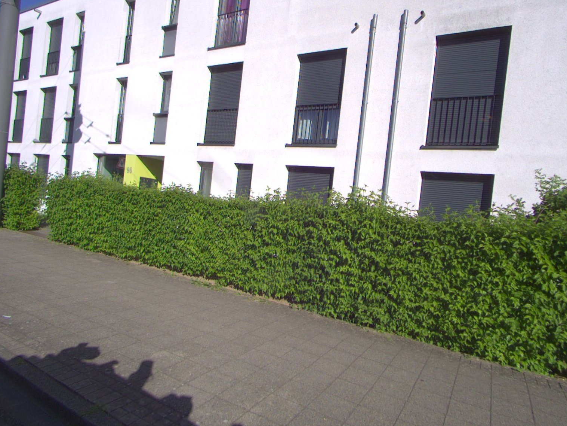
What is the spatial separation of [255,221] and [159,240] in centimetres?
220

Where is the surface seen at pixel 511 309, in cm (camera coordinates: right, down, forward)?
(247, 100, 388)

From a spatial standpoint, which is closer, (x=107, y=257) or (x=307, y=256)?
(x=307, y=256)

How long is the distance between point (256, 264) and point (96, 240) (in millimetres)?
4506

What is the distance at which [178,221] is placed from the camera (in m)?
6.73

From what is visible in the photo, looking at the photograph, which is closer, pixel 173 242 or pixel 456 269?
pixel 456 269

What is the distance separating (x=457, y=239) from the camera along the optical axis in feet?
13.7

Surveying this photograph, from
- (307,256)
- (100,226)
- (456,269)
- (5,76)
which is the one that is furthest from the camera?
(5,76)

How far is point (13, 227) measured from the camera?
10.5m

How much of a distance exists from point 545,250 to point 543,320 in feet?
2.24

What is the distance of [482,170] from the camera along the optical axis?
7.27 meters

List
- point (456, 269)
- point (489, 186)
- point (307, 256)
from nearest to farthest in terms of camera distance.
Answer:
point (456, 269) → point (307, 256) → point (489, 186)

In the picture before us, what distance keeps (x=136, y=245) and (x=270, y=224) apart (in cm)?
332

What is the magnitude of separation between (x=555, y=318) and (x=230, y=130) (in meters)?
9.34

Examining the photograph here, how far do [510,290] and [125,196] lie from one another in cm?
690

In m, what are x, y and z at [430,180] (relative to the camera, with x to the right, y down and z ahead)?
(3.23, -0.69, 8.00)

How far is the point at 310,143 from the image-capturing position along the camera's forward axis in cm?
965

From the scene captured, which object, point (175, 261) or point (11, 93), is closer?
point (175, 261)

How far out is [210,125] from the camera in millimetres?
11547

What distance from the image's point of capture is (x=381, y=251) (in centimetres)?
470

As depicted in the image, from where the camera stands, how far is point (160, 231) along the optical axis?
23.1ft

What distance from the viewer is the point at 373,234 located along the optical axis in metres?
4.68

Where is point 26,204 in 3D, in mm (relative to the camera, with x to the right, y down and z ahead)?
(-7127, -226, 10552)
